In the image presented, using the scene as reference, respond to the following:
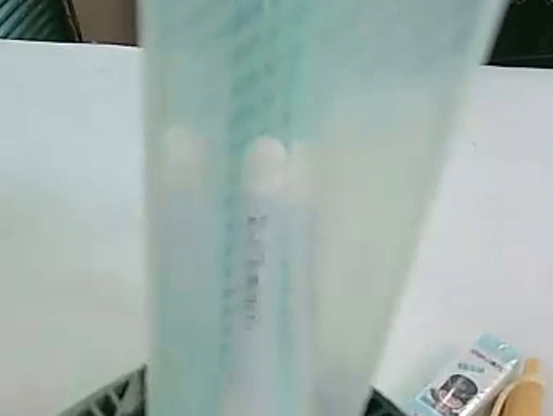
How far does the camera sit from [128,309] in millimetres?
283

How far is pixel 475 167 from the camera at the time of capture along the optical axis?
0.355 meters

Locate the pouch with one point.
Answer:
(323, 101)

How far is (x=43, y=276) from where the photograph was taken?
0.300m

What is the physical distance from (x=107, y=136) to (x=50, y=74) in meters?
0.084

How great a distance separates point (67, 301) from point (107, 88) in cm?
16.8

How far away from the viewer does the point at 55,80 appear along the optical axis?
0.427 metres

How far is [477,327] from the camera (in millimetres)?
281

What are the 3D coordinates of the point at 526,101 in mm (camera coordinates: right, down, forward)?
(127, -54, 393)

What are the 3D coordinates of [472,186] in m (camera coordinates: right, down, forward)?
(0.089, -0.009, 0.344)

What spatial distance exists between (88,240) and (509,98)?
0.753 ft

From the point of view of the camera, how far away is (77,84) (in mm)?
423

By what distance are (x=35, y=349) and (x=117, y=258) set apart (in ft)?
0.183

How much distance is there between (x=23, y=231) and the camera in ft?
1.057

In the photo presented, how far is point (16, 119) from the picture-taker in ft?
1.299
